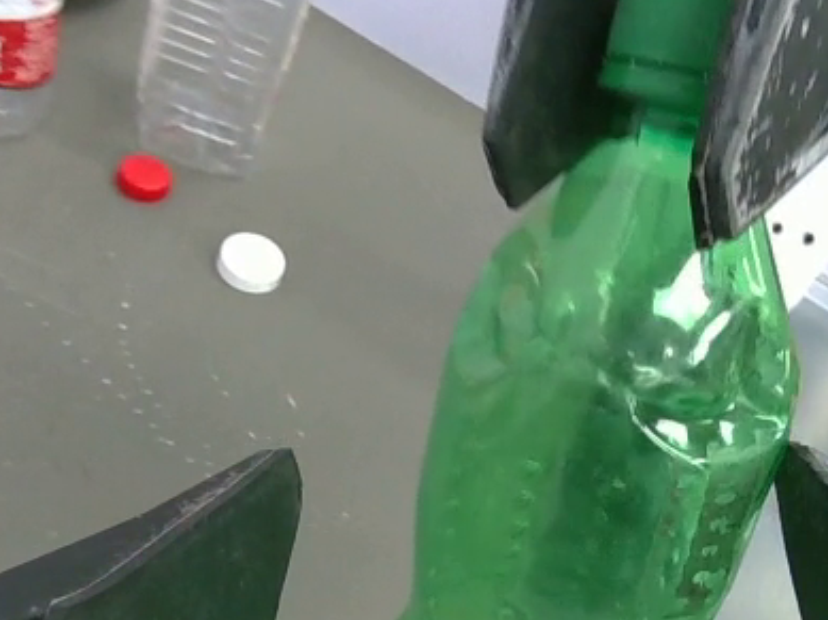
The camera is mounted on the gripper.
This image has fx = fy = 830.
**What's the actual width across the white cap near [250, 265]?**
0.041 meters

**Given the red label and the small green bottle, return the one farther from the camera.**
the red label

**the white cap near [250, 265] or the green cap near [671, 20] nearer to camera**
the green cap

**From where this photo was taken, how far away is the red cap near [141, 177]?**
0.518 meters

